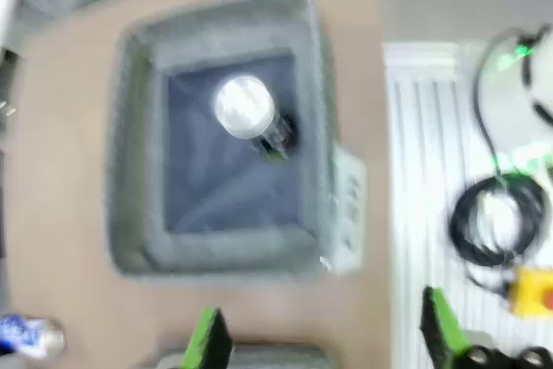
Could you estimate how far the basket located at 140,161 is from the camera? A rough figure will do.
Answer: Somewhere near 38 cm.
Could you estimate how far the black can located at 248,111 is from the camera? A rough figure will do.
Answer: Somewhere near 27 cm.
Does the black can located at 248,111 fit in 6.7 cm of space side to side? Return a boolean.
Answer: True
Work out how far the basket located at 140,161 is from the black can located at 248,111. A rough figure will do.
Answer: It's about 19 cm.
